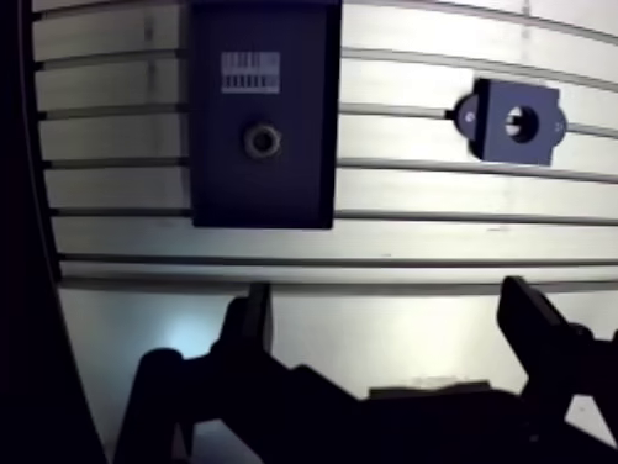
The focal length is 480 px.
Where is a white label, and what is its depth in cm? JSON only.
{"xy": [248, 67], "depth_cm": 39.0}
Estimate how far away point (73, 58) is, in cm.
38.9
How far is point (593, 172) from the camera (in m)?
0.43
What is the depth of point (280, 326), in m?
0.48
